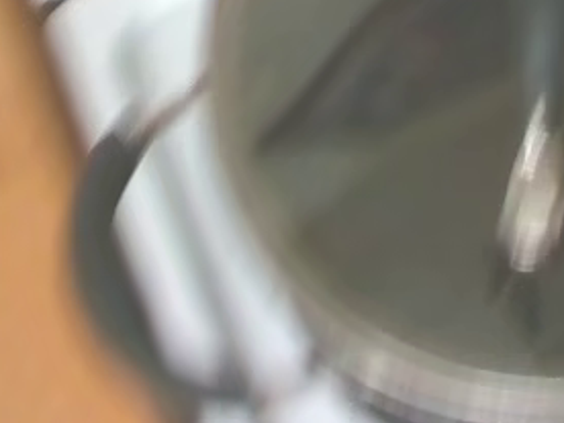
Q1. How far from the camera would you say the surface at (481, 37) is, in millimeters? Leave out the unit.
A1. 346

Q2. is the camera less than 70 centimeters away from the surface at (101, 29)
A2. yes

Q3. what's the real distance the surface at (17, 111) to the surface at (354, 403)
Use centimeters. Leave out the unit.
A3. 15

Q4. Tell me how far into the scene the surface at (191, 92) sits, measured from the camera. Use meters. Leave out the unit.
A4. 0.40

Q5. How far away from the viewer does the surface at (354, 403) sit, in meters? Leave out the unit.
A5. 0.39

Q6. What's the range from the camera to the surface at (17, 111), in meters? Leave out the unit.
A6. 0.42

